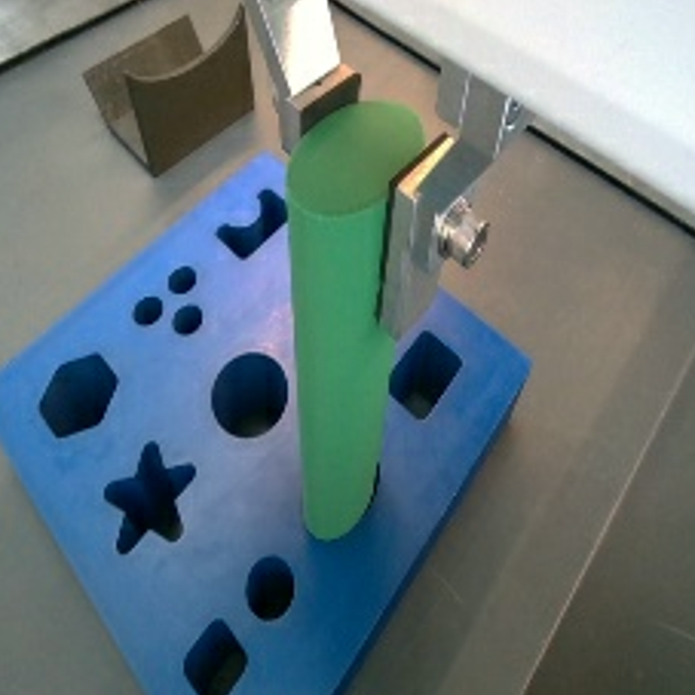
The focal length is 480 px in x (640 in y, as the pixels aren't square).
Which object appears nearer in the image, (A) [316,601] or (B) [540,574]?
(A) [316,601]

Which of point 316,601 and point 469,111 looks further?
point 316,601

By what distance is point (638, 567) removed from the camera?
243 mm

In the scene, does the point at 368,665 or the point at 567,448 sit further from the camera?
the point at 567,448

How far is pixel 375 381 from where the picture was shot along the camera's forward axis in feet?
0.544

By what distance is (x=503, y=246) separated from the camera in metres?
0.403

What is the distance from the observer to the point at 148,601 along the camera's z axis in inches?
8.52

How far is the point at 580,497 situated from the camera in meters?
0.301

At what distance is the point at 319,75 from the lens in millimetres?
137

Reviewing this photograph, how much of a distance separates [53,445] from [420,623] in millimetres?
214

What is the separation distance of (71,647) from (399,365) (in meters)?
0.217

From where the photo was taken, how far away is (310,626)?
0.214 m

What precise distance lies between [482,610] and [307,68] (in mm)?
232

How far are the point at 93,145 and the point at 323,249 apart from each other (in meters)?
0.428

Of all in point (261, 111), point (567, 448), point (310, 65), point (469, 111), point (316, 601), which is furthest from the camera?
point (261, 111)

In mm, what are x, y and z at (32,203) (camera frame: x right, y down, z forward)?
(-281, -96, 416)

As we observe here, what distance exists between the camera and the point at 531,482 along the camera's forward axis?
30.5cm

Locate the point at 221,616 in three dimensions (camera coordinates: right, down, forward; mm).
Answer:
(-57, 93, 215)

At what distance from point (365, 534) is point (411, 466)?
3.7 centimetres

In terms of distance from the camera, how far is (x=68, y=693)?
24.2 cm

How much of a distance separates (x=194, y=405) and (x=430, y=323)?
0.475ft

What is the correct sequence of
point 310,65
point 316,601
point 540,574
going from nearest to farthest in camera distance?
1. point 310,65
2. point 316,601
3. point 540,574

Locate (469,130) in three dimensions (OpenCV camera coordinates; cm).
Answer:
(2.8, -3.8, 11.2)
